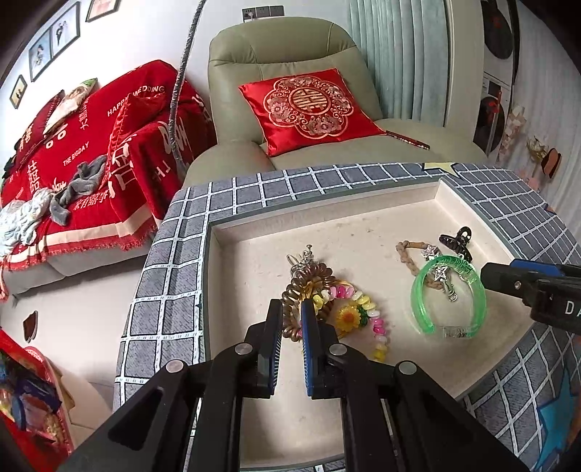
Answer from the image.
Along the optical axis, the point at (290,68) is offset behind the point at (316,437) by 63 centimetres.
In this image, the depth of the point at (110,269) is roughly 98 centimetres.
By my estimate, the point at (181,96) is 90 centimetres from the camera.
The vector from the point at (215,109) to the point at (110,269) has a length of 104 centimetres.
A straight line from the point at (294,241) to the point at (316,437) would be 18 centimetres long.
Along the camera's viewing axis, the point at (300,76) is 68 centimetres out.
The distance from the camera to the point at (294,241) comes out to 22 centimetres.
The estimated depth of the point at (215,109) from the camera is 78 centimetres.
